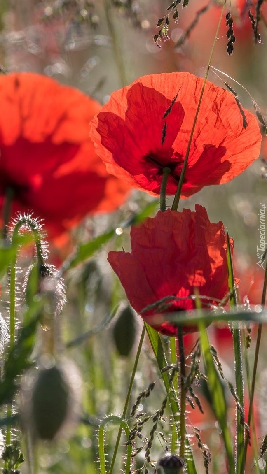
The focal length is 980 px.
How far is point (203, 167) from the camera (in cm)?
42.7
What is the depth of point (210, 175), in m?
0.43
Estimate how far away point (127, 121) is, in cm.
42.1
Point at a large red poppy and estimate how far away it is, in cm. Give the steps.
Position in the image: (146, 124)
Endpoints: (92, 128), (260, 139)
Apparent span = sqrt((260 - 92)**2 + (139 - 128)**2) = 168 px
Physical span ~ 7.3 cm
Depth = focal length * physical span / apparent span = 980 * 7.3 / 168 = 42.6 cm
